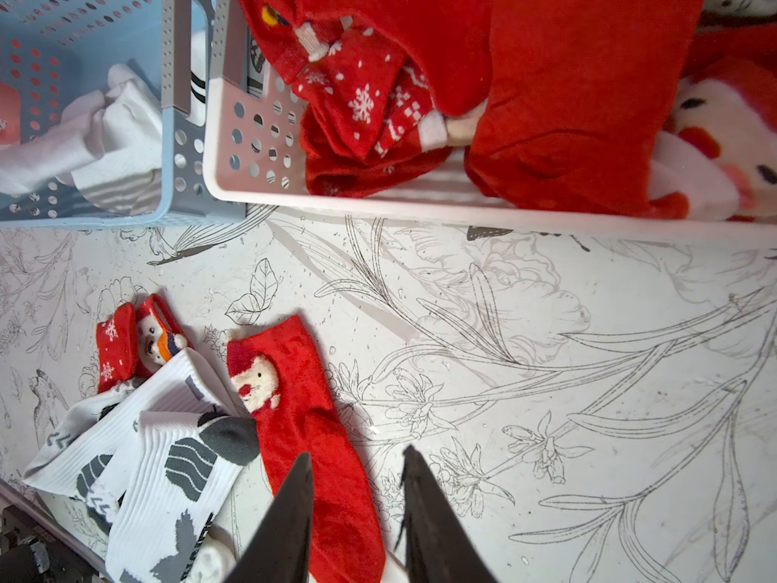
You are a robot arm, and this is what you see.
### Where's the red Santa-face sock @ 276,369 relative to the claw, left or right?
left

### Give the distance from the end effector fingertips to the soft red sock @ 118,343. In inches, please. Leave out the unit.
13.1

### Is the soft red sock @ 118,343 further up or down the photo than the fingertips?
up

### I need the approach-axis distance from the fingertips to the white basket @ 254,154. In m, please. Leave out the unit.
0.163

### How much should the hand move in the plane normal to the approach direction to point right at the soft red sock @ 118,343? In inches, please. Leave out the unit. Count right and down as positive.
[-9.5, 4.2]

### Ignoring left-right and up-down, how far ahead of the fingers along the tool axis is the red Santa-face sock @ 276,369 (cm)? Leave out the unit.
15.3

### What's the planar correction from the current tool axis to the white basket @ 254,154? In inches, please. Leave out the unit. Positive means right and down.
[-2.7, -2.5]

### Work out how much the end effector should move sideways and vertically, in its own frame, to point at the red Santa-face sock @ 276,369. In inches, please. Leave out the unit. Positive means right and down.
[-2.7, 3.7]

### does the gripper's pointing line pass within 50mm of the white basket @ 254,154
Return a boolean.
false

